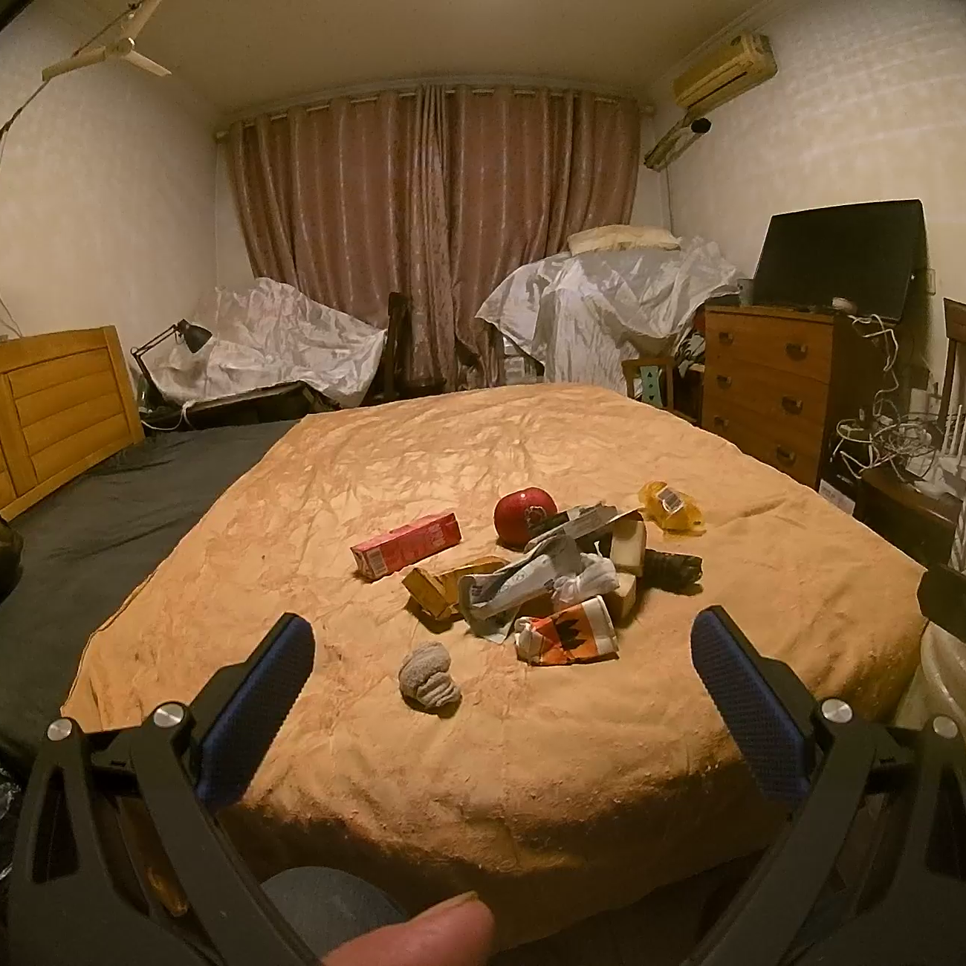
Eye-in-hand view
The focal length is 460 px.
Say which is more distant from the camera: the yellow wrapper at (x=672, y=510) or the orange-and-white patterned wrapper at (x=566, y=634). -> yellow wrapper
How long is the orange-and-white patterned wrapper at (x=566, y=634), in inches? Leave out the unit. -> 3.4
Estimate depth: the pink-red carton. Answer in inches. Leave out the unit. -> 20.6
